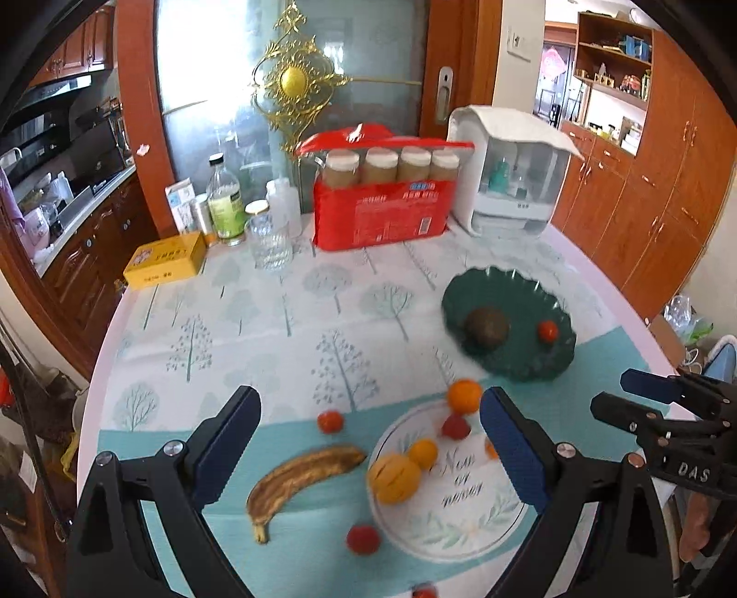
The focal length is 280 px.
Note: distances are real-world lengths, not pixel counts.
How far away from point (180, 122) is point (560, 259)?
96.4cm

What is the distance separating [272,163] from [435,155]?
37.1cm

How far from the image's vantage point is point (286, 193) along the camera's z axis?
507 mm

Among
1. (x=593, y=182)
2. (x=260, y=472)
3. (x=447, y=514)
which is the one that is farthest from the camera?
(x=593, y=182)

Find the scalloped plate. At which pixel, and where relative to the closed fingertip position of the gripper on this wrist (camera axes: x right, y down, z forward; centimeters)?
(516, 295), offset (27.5, -6.5, 33.8)

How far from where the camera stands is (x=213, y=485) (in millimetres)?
66

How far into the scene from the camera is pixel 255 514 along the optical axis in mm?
216

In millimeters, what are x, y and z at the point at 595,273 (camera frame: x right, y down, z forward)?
(599, -101, 557)

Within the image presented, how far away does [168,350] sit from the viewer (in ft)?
1.218

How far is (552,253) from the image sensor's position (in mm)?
595

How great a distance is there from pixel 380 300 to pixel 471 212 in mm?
300

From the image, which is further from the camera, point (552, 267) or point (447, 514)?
point (552, 267)

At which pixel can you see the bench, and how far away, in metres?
(258, 313), 0.433 metres

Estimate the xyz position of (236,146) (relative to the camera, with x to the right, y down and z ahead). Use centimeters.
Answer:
(-29.6, -37.5, 51.5)

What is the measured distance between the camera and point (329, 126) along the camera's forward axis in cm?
54.4

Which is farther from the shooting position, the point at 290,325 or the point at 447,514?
the point at 290,325

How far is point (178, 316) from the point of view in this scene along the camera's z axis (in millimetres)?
421

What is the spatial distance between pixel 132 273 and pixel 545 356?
78.6cm

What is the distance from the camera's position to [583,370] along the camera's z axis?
0.367 m

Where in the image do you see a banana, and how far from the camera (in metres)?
(302, 479), 0.245 metres
